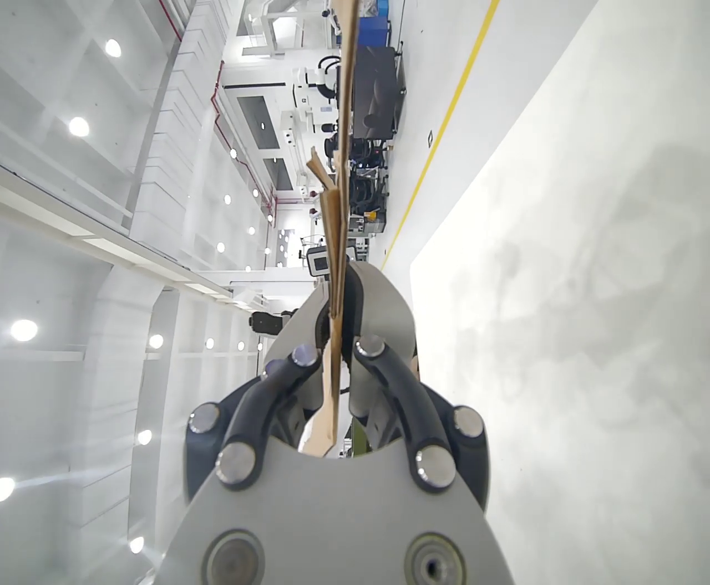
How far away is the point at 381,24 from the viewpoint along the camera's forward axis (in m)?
2.801

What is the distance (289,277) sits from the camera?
589.6 centimetres

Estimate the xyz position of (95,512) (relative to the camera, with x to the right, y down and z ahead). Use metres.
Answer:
(-3.504, 3.298, 3.197)

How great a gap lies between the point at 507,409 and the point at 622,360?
0.191 m

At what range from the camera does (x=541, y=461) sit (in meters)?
0.275

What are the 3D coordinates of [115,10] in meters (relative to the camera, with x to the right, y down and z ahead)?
(-3.448, -4.002, 3.400)

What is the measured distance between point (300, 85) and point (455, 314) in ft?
12.928

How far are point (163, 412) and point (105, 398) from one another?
1028mm

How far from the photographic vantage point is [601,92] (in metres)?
0.193

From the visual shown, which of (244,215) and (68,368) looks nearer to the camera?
(68,368)

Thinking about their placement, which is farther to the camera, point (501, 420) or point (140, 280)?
point (140, 280)

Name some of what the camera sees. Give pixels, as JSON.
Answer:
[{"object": "carton", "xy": [339, 166]}]

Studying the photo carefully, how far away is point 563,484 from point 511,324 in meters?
0.178

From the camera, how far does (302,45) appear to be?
17.543 ft

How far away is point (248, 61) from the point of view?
5582 mm

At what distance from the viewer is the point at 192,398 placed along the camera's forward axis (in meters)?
5.305

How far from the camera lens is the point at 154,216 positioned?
418.8cm

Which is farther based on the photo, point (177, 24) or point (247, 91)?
point (247, 91)
